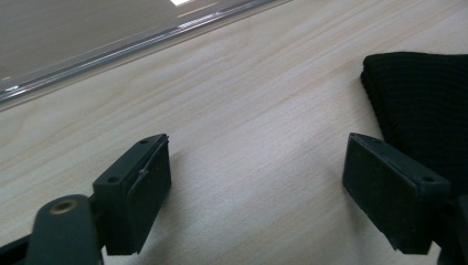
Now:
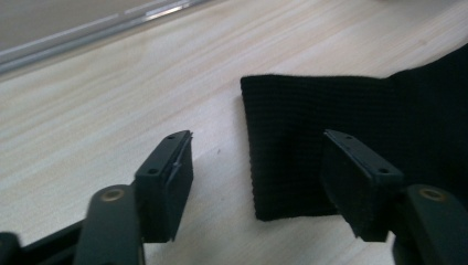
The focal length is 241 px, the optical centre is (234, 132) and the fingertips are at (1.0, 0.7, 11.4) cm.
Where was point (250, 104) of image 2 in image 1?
[376, 84]
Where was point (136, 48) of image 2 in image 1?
[242, 33]
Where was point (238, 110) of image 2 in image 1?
[357, 94]
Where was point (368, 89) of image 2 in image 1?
out of view
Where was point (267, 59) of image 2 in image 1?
[380, 41]
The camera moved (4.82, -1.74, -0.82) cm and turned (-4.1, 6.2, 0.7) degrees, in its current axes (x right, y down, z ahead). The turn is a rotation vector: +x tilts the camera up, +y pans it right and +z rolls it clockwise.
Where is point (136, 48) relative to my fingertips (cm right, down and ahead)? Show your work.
Same point in image 1: (242, 33)
Lens distortion: small
Corrected for the turn = (242, 33) rotated by (4.1, -6.2, -0.7) degrees = (214, 12)
Parallax in x = 214 − 136 = 78 px
Pixels from centre = 214 − 234 = -20 px
Depth = (focal length × move right − pixels from centre × move ahead) ÷ parallax = (241 × 4.82 − (-20) × (-0.82)) ÷ 78 = (1161.62 − 16.4) ÷ 78 = 1145.22 ÷ 78 = 14.7 cm
Right of the camera = (x − centre x) × depth ÷ focal length = (136 − 234) × 14.7 ÷ 241 = -6.0 cm
Down from the camera = (y − centre y) × depth ÷ focal length = (48 − 132) × 14.7 ÷ 241 = -5.1 cm
Offset = (right, down, depth) − fingertips = (-6.0, -5.1, 14.7) − (1.0, 0.7, 11.4) = (-7.0, -5.8, 3.3) cm
Between the fingers? no
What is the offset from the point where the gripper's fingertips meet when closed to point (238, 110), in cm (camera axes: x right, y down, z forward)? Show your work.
Same point in image 1: (357, 94)
Lens distortion: small
Corrected for the turn = (357, 94) rotated by (4.1, -6.2, -0.7) degrees = (327, 77)
Parallax in x = 327 − 238 = 89 px
Pixels from centre = 327 − 234 = 93 px
Depth = (focal length × move right − pixels from centre × move ahead) ÷ parallax = (241 × 4.82 − 93 × (-0.82)) ÷ 89 = (1161.62 − (-76.26)) ÷ 89 = 1237.88 ÷ 89 = 13.9 cm
Right of the camera = (x − centre x) × depth ÷ focal length = (238 − 234) × 13.9 ÷ 241 = 0.2 cm
Down from the camera = (y − centre y) × depth ÷ focal length = (110 − 132) × 13.9 ÷ 241 = -1.3 cm
Offset = (right, down, depth) − fingertips = (0.2, -1.3, 13.9) − (1.0, 0.7, 11.4) = (-0.8, -2.0, 2.5) cm
Between the fingers? no
